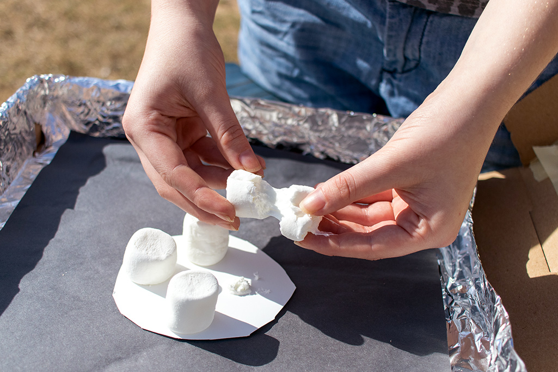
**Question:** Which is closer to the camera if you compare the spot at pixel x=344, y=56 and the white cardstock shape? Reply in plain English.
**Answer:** In the comparison between the spot at pixel x=344, y=56 and the white cardstock shape, the closer to the camera is the white cardstock shape.

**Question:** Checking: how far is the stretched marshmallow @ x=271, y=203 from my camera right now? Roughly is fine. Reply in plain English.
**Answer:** The stretched marshmallow @ x=271, y=203 has a depth from the camera of 357 mm.

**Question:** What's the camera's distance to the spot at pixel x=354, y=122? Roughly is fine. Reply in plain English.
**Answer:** In camera coordinates, the spot at pixel x=354, y=122 has a depth of 483 mm.

